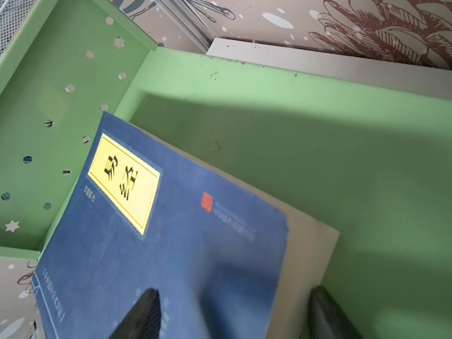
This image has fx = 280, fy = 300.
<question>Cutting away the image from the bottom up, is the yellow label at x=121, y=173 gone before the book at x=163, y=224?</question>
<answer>no</answer>
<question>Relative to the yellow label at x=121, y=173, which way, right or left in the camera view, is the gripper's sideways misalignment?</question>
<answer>right</answer>
